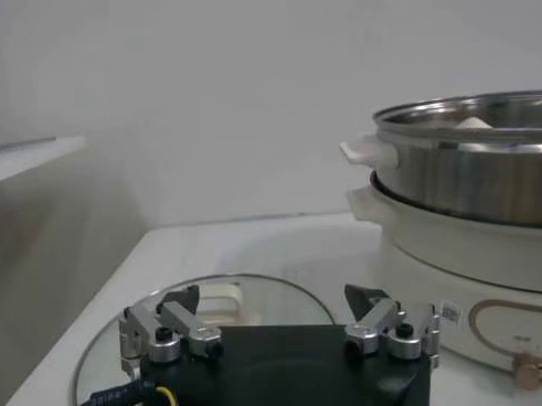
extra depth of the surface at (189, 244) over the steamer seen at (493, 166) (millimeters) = 393
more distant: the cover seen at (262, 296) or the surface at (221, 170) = surface at (221, 170)
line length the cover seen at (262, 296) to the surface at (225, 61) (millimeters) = 423
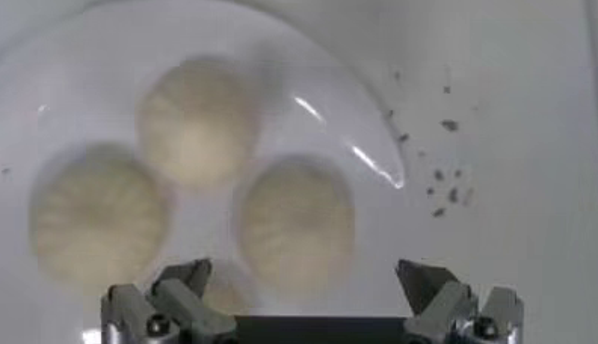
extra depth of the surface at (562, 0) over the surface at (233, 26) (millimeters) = 75
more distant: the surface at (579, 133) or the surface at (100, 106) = surface at (579, 133)
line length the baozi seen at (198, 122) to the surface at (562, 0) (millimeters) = 311
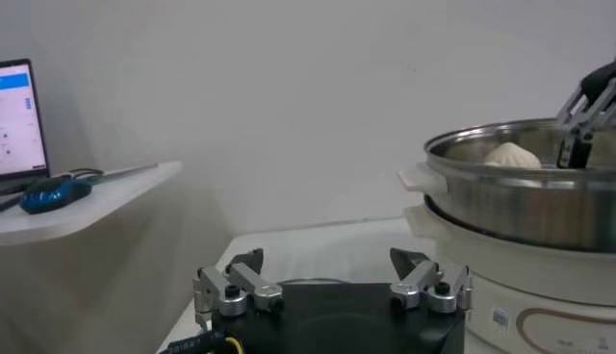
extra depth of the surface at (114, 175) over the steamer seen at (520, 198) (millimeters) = 318
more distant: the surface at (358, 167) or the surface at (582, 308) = surface at (358, 167)
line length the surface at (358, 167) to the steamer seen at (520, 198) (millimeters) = 454
